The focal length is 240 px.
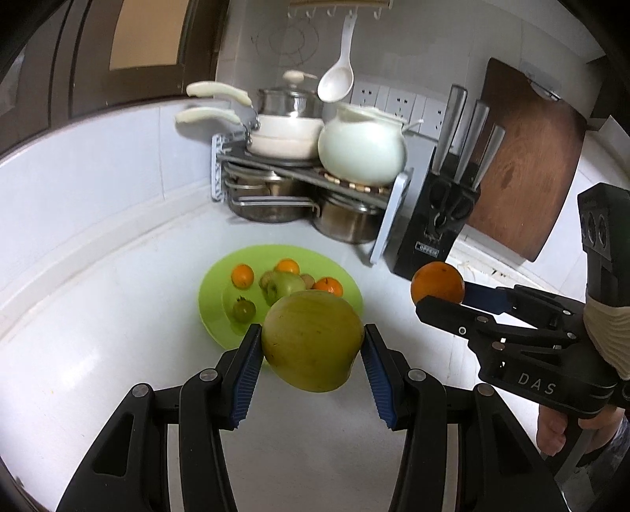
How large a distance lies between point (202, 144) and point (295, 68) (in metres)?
0.270

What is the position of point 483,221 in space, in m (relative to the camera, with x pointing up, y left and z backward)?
(0.100, -0.373, -0.428)

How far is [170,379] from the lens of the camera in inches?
8.27

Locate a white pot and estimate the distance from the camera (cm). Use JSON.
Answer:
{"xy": [362, 146], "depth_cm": 32.2}

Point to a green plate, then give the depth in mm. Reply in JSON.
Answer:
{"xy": [215, 288], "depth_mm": 308}

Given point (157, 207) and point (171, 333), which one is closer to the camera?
point (171, 333)

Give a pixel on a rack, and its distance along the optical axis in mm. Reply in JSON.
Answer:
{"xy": [388, 215], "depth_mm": 352}

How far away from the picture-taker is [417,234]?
1.237ft

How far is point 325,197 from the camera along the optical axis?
0.445 meters

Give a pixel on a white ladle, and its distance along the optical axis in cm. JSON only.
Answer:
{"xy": [337, 81], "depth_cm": 36.4}

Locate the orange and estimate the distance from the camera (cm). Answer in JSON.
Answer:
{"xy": [437, 282], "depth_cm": 14.7}

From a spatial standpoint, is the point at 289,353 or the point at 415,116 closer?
the point at 289,353

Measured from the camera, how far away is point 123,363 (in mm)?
204

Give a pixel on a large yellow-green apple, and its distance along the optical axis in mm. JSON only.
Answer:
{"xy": [313, 341], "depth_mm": 95}

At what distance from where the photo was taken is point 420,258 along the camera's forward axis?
0.388 metres

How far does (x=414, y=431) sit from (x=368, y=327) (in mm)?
65

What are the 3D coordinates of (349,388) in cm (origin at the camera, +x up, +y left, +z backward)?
(-13.4, -4.1, -24.2)

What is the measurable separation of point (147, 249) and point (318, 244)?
0.328 meters

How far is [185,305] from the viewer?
29.5cm

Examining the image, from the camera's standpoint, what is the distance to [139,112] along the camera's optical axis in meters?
0.279

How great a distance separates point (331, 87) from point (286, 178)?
0.676 feet

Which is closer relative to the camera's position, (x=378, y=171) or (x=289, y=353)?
(x=289, y=353)

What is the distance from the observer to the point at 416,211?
36.2cm
